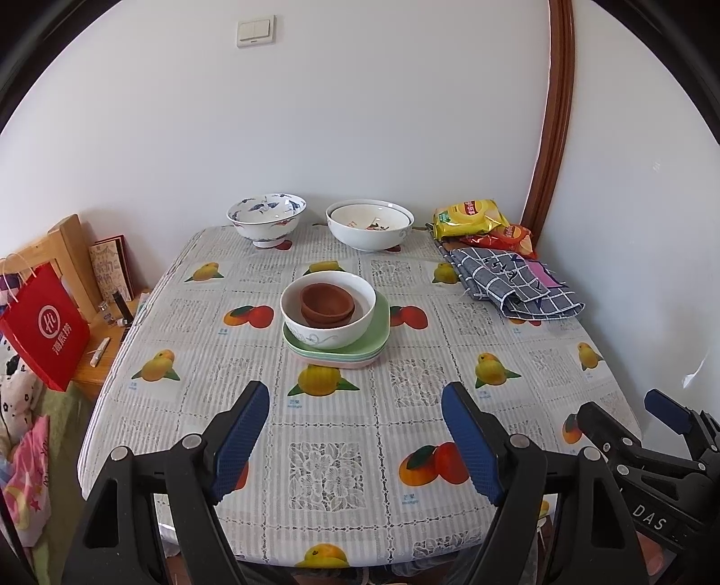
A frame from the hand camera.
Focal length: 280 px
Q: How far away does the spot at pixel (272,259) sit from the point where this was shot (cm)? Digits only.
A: 54.4
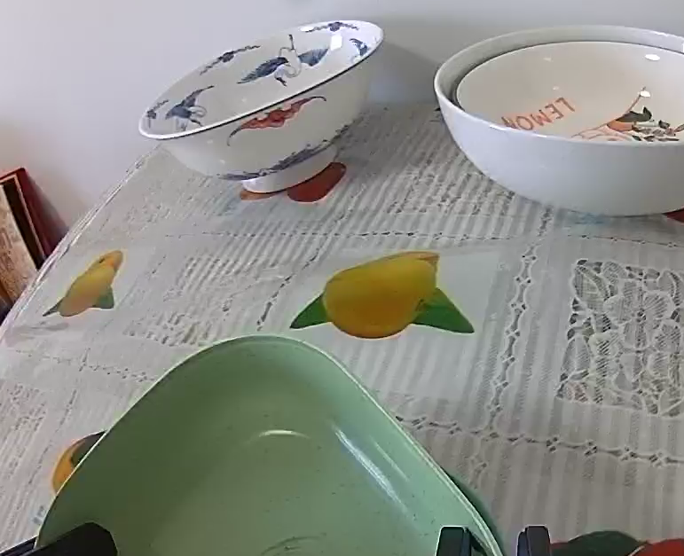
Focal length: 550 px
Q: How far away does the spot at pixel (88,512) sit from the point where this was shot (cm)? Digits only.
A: 15.8
